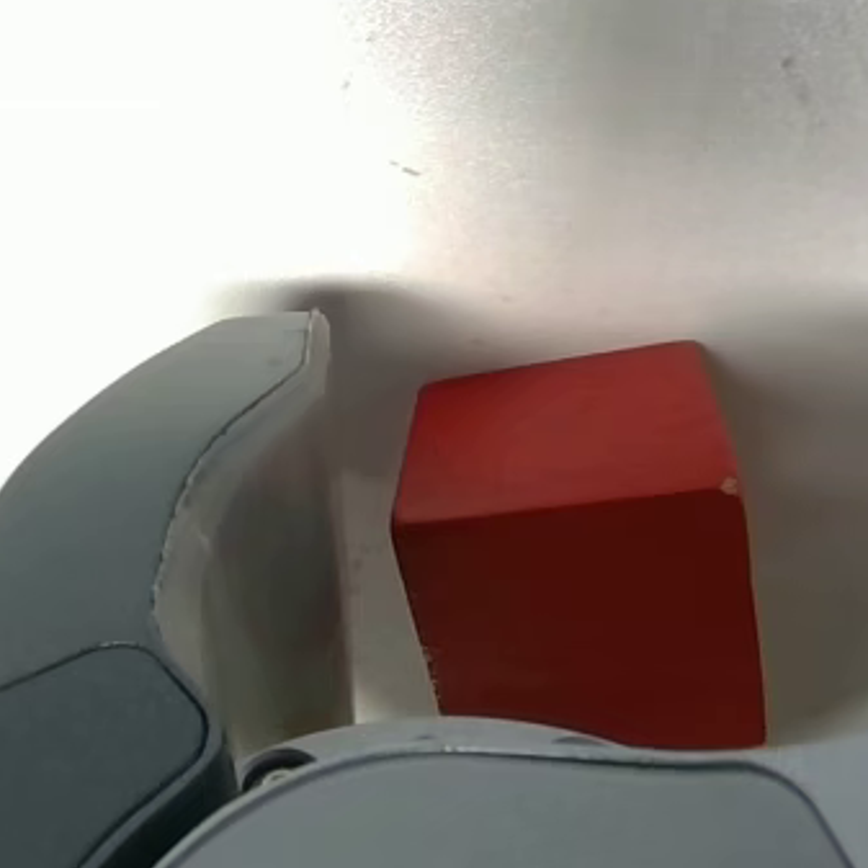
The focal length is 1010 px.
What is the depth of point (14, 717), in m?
0.07
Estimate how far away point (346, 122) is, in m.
0.14
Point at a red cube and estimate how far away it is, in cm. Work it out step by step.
Position in the image: (567, 511)
Edge pixels: (405, 588), (744, 539)
Span in the image = √((744 − 405)² + (588 − 539)²) = 343 px
True span ≈ 3.9 cm
Depth = focal length × true span ÷ span in the image = 1010 × 3.9 ÷ 343 = 11.5 cm
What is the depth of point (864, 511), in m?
0.15
